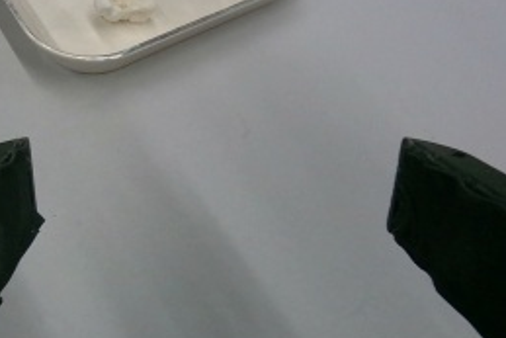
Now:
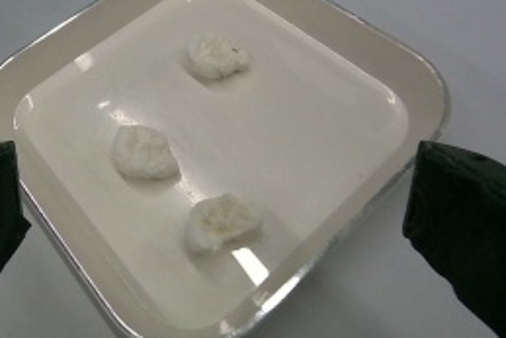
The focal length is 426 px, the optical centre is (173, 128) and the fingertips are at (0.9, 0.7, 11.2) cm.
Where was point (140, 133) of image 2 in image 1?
out of view
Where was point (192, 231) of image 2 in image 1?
[99, 0]
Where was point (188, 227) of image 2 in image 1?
out of view
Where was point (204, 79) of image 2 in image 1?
out of view
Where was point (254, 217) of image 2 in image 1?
[150, 2]
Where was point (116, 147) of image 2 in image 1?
out of view
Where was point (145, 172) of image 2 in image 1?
out of view
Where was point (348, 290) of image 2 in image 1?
[205, 70]
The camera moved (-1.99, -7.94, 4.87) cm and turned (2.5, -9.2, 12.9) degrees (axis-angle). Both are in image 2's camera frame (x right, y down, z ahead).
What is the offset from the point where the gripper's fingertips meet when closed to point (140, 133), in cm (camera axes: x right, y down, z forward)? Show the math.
Same point in image 1: out of view, so can't triangulate
Estimated depth: about 17.2 cm
Right of the camera = (x - centre x) * depth / focal length = (140 - 173) * 17.2 / 426 = -1.3 cm
Down from the camera = (y - centre y) * depth / focal length = (133 - 128) * 17.2 / 426 = 0.2 cm
Offset = (right, down, depth) - fingertips = (-1.3, 0.2, 17.2) - (0.9, 0.7, 11.2) = (-2.2, -0.5, 6.0) cm
Would closing now pinch that exact spot? no
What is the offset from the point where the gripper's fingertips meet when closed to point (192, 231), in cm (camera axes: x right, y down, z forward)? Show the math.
Same point in image 1: (99, 0)
Lens distortion: small
With the camera's turn undone = (99, 0) rotated by (-2.5, 9.2, -12.9) degrees = (144, 34)
Disparity in y = 34 - 231 = -197 px
Pixels from centre = 34 - 128 = -94 px
Depth = (focal length * move down - pixels from centre * move ahead) / disparity = (426 * (-7.94) - (-94) * 4.87) / (-197) = (-3382.44 - (-457.78)) / (-197) = -2924.66 / (-197) = 14.8 cm
Right of the camera = (x - centre x) * depth / focal length = (192 - 173) * 14.8 / 426 = 0.7 cm
Down from the camera = (y - centre y) * depth / focal length = (231 - 128) * 14.8 / 426 = 3.6 cm
Offset = (right, down, depth) - fingertips = (0.7, 3.6, 14.8) - (0.9, 0.7, 11.2) = (-0.2, 2.9, 3.6) cm
Would closing now pinch that exact spot? no
